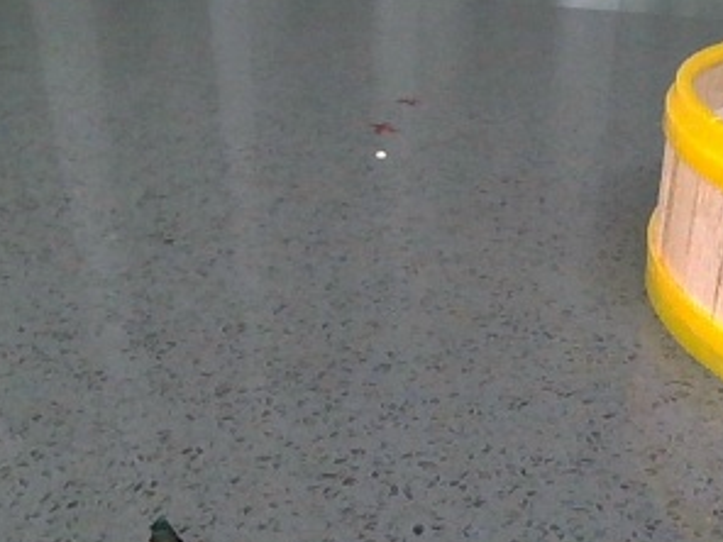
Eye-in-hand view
closest to lens, point (328, 76) or point (284, 401) - point (284, 401)
which nearer point (445, 30) vs point (20, 252) - point (20, 252)
depth to point (267, 457) - 24.0 cm
estimated 3D distance, point (20, 252) to point (284, 401) - 14.1 cm
point (304, 120) camera range - 50.1 cm
Euclidean distance point (328, 76) to point (445, 30) - 15.9 cm
